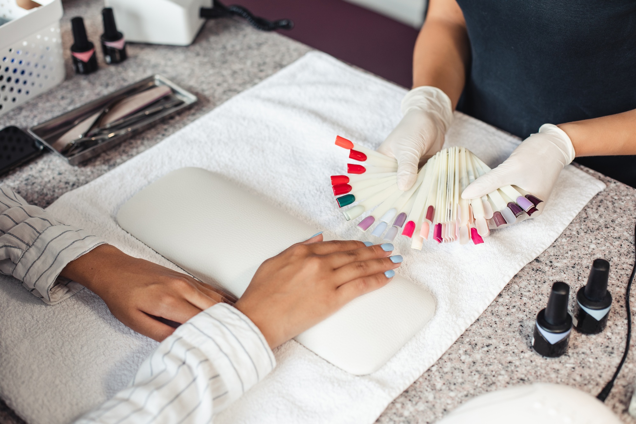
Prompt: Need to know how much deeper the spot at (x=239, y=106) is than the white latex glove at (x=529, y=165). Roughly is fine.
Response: 7 inches.

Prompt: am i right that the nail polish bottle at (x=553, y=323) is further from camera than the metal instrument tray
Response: Nope.

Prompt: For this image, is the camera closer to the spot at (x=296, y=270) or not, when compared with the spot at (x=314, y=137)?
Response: Yep.

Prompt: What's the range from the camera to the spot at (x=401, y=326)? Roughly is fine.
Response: 25 inches.

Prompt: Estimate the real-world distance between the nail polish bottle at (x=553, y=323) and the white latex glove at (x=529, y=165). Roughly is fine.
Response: 8 inches.

